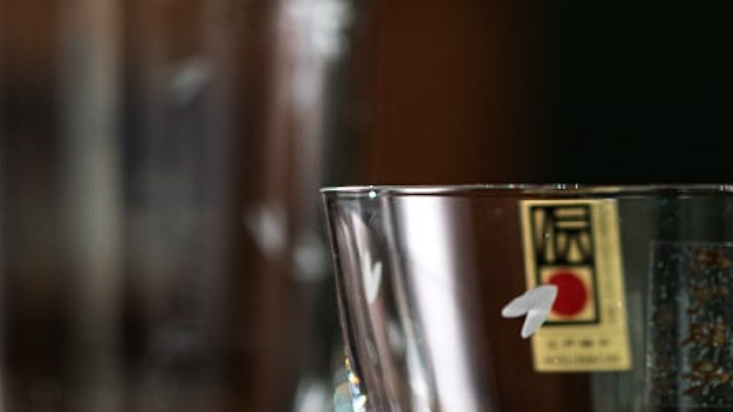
Query: please estimate depth for the glass rim
In inches, please. Digits only.
Result: 18.1
Query: Looking at the picture, what's the actual width of the gold label sticker, in inches? Digits only.
Result: 0.4
Query: Okay, and how long is the gold label sticker, in inches? Digits only.
Result: 0.8
Query: How much distance separates the camera from the gold label sticker, in inches? Digits only.
Result: 18.2
